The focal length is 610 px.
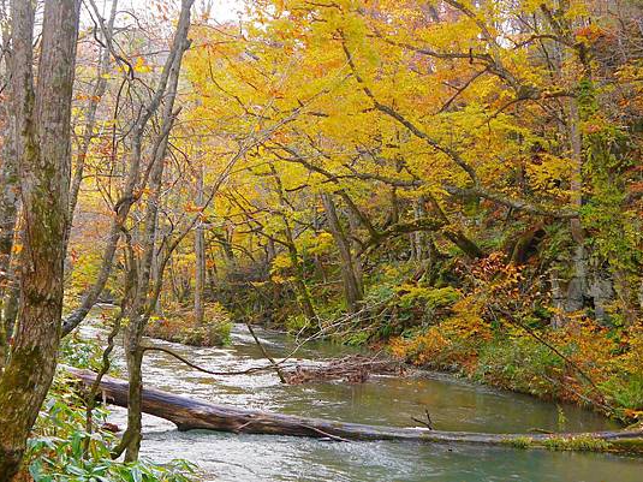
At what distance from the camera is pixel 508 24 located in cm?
1937

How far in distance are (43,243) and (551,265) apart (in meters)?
13.4

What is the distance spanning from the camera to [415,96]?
12.9 m

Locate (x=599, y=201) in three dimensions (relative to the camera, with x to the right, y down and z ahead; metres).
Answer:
(5.33, -0.76, 11.62)

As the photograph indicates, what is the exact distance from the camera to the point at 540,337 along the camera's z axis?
1126cm

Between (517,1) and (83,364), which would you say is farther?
(517,1)

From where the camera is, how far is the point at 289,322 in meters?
23.8

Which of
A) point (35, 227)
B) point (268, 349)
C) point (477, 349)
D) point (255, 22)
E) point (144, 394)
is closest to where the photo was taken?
point (35, 227)

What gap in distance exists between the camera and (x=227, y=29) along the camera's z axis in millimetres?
7923

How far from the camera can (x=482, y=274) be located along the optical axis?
11.8 meters

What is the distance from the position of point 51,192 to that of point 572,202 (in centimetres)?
1226

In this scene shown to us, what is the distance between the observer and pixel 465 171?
13208 millimetres

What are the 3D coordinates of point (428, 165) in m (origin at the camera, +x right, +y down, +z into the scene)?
(2.36, -1.67, 13.42)

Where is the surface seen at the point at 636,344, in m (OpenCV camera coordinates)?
(5.02, 1.65, 9.64)

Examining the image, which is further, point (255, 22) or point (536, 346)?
point (536, 346)

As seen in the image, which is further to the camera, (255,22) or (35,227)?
(255,22)

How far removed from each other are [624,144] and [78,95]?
1325 centimetres

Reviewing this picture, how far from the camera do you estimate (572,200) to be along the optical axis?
42.8 feet

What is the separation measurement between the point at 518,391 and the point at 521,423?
2.62 m

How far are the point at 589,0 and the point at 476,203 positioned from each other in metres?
6.71

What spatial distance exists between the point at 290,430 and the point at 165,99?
15.4 ft

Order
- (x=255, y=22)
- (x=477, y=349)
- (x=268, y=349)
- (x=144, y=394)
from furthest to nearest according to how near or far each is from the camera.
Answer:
(x=268, y=349), (x=477, y=349), (x=255, y=22), (x=144, y=394)

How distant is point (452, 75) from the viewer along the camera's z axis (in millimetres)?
13464
